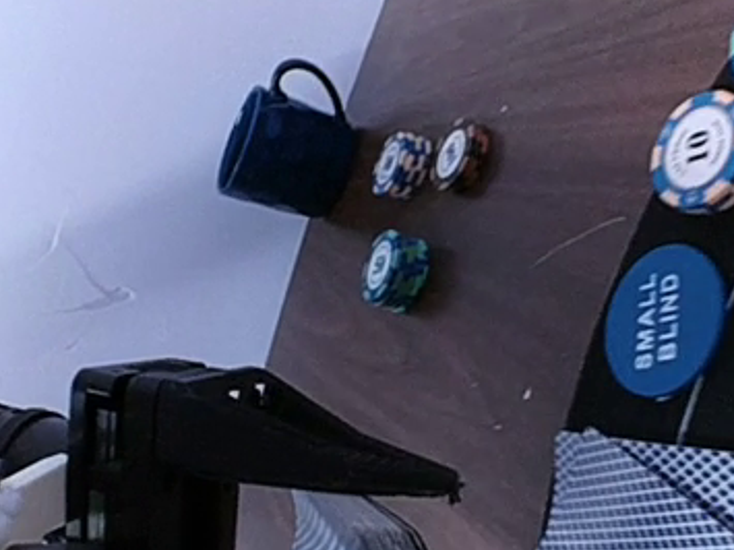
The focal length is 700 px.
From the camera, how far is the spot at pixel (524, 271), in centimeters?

About 28.9 cm.

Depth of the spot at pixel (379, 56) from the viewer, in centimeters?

About 55.6 cm.

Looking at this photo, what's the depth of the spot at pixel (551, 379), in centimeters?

About 25.4 cm.

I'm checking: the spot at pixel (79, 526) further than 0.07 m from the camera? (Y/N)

Y.

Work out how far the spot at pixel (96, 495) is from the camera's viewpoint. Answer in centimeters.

About 16.7 cm.

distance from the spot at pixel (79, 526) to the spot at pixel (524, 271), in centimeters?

About 19.9 cm.

